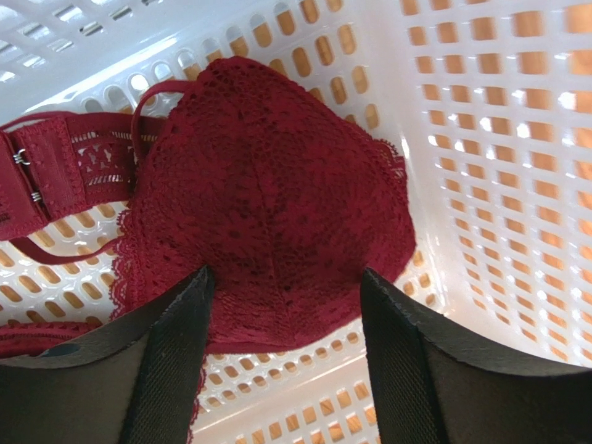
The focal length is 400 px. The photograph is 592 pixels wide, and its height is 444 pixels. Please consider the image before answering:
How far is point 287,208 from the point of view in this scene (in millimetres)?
131

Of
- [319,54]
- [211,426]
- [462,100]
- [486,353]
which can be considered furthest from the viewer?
[211,426]

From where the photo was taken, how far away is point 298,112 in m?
0.134

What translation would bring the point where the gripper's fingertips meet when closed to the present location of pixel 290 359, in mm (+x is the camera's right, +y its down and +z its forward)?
(1, 56, 72)

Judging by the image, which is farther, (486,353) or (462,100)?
(462,100)

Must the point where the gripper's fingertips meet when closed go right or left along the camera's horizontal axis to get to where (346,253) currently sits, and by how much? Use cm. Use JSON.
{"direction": "right", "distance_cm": 2.2}

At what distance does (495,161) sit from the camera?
0.442 feet

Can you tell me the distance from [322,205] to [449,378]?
0.254 ft

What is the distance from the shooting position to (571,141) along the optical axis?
10.6cm

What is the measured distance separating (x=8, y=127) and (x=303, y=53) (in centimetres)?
10.9

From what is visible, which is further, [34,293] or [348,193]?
[34,293]

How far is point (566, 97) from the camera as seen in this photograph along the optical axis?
101 millimetres

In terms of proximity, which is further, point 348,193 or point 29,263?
point 29,263

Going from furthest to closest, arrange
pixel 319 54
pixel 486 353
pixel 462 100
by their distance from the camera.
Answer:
1. pixel 319 54
2. pixel 462 100
3. pixel 486 353

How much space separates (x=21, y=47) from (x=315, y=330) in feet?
0.442

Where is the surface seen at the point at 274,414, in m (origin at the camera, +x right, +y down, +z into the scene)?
(-0.012, 0.109, 0.224)

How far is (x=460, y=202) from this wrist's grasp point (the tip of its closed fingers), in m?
0.078

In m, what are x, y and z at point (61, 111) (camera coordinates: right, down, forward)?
(-0.081, -0.038, 0.136)

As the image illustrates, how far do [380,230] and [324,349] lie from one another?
10.3cm

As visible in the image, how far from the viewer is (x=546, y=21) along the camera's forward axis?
9.5 centimetres

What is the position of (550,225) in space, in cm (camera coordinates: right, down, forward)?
(8.1, 0.1, 12.9)

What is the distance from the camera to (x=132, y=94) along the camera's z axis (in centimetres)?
14.5

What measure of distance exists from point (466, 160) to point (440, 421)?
0.104 m

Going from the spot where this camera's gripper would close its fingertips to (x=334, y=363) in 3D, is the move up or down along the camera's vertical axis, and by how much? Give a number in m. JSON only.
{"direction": "down", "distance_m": 0.060}

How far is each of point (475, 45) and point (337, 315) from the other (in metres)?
0.100

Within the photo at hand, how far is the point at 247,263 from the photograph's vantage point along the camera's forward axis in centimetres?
13.7

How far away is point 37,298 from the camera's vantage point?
6.83 inches
